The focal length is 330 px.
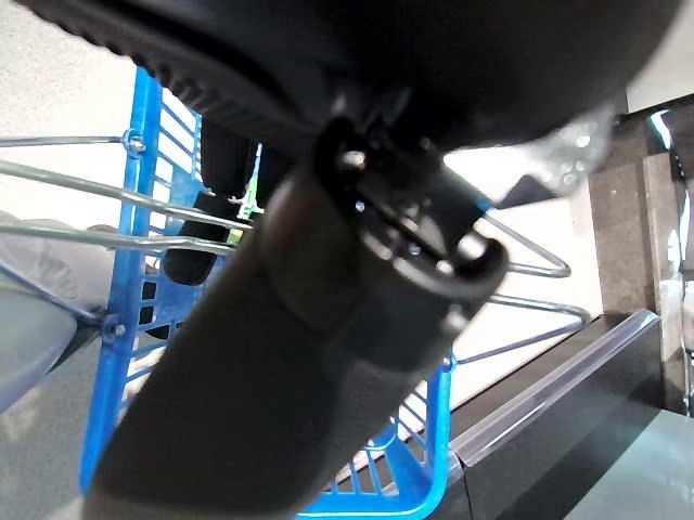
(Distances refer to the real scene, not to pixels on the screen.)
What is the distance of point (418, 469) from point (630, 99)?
1069mm

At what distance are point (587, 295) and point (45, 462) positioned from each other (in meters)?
1.312

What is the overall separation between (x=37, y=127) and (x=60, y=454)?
445 millimetres

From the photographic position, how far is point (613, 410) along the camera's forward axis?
820 millimetres

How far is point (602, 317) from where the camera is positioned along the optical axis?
3.415 ft

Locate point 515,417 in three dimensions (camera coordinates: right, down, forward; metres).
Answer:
(0.344, 0.295, 0.671)

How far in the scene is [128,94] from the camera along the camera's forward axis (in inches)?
18.87

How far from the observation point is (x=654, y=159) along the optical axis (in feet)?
2.967

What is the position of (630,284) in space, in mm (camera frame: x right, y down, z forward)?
(864, 29, 992)

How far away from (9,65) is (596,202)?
137.0cm

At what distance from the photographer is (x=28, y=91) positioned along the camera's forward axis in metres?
0.430

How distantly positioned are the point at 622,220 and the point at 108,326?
1.251 metres

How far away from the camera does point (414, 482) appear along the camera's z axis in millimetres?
277

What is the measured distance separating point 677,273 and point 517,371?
0.644m

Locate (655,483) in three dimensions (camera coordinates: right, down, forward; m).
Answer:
(0.734, 0.501, 0.755)

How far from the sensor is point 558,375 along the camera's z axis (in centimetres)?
76.7

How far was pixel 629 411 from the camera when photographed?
86.4 cm

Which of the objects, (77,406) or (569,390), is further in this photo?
(569,390)

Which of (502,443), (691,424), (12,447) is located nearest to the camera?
(12,447)

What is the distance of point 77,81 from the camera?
1.494 feet

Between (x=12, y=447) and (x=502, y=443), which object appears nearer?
(x=12, y=447)

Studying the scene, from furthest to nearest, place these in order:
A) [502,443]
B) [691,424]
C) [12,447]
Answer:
[691,424] > [502,443] > [12,447]

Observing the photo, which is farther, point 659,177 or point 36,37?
point 659,177
